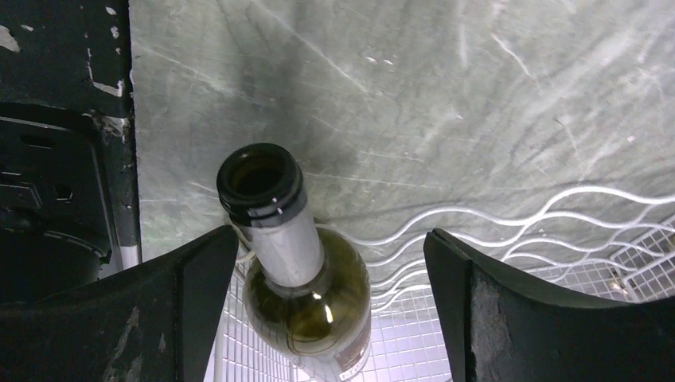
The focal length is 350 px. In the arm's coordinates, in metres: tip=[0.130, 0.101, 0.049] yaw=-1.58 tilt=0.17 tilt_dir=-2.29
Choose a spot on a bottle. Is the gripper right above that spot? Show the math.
Bottle: pixel (308, 282)
Going straight down, the gripper lands at: (321, 155)
Gap right in the picture ~ -0.012 m
Gap up in the picture ~ -0.024 m
Picture right, in the arm's axes = (cos(yaw), sin(yaw)) = (cos(-1.58), sin(-1.58)) = (-0.009, -1.000)
Picture up, in the arm's axes = (-sin(yaw), cos(yaw)) = (1.000, -0.009)
Move = gap right * picture right + gap up * picture up = -0.012 * (-0.009, -1.000) + (-0.024) * (1.000, -0.009) = (-0.024, 0.012) m
Target = tip + move = (0.130, 0.101) + (-0.024, 0.012) = (0.106, 0.113) m
Length of the move = sqrt((-0.024)**2 + 0.012**2) = 0.027 m
Lined up (within 0.02 m)? 0.027 >= 0.02, so no
